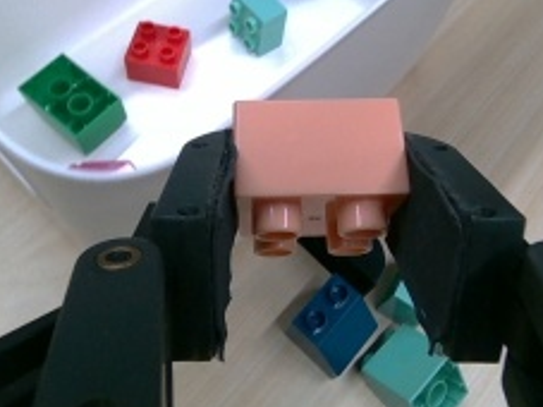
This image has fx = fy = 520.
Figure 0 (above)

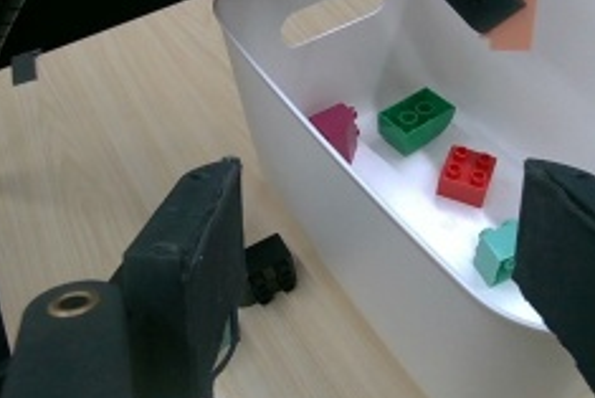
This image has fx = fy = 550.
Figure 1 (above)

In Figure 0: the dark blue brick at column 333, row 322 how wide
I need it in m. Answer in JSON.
{"value_m": 0.034}
